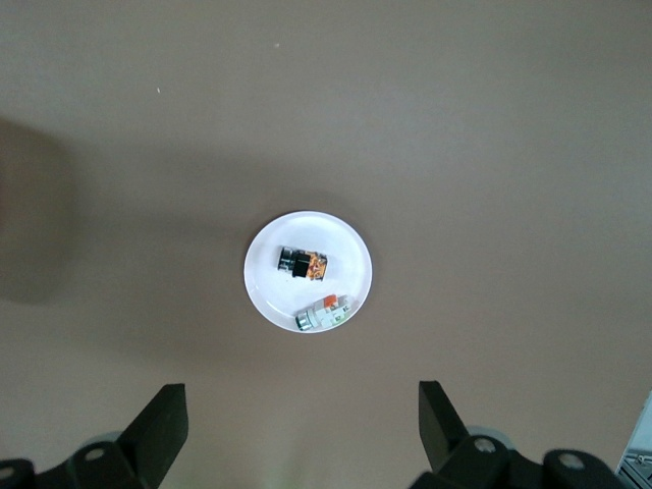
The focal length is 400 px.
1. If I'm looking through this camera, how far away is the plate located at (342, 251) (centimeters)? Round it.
58 centimeters.
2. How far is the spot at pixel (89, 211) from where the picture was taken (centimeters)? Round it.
56 centimeters.
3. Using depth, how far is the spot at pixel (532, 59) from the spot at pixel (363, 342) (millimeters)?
468 millimeters.
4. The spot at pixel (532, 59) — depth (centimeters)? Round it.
53 centimeters.
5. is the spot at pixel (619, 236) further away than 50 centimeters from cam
Yes.
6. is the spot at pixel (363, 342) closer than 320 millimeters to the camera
No.
